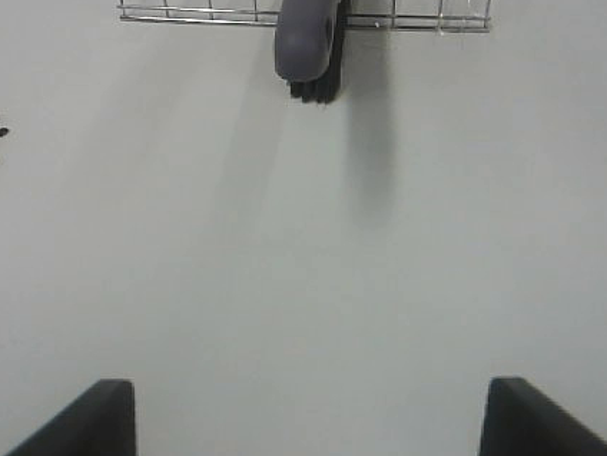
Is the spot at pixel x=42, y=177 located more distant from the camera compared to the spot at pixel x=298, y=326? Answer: Yes.
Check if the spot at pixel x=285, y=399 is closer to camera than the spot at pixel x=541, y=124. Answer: Yes.
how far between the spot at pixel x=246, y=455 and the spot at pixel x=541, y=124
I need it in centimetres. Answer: 30.2 cm.
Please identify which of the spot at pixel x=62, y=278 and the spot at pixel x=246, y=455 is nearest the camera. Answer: The spot at pixel x=246, y=455.
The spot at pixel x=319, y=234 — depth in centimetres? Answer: 43.9 cm.
